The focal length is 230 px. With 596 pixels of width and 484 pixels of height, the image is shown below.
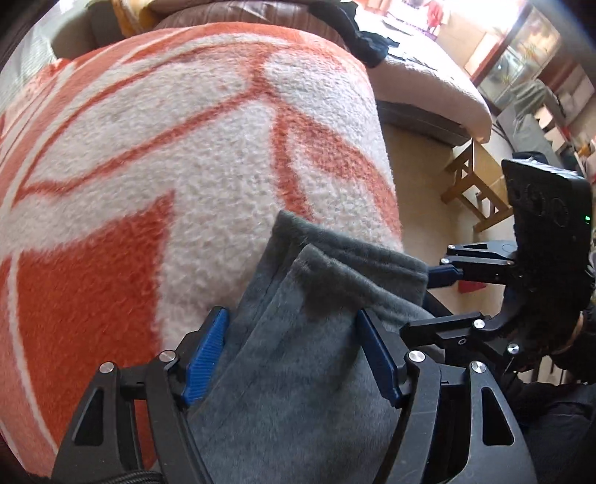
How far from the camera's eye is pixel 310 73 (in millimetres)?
194

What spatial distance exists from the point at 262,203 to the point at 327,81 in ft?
0.55

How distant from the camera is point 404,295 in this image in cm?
12.1

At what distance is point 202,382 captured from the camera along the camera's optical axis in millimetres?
73

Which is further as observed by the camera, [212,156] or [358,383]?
[212,156]

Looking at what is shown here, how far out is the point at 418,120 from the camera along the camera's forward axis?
34.86 inches

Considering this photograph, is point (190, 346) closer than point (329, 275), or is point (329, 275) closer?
point (190, 346)

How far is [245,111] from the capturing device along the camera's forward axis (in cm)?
16.3

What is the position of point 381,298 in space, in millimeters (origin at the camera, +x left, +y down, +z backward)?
(-46, 25, -113)

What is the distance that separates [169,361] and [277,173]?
0.425 ft

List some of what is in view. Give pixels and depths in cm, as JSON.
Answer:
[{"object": "orange blanket", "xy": [149, 186], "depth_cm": 13.3}, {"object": "grey pants", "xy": [298, 372], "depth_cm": 10.1}]

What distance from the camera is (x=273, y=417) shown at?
92mm

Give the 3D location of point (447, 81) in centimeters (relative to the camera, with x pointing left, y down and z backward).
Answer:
(-67.8, -74.8, -64.2)

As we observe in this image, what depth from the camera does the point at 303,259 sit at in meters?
0.11

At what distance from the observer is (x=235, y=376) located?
0.10 m

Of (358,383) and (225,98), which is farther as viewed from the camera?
(225,98)

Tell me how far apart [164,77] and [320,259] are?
0.813 ft

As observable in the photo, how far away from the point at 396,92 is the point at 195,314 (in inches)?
41.51
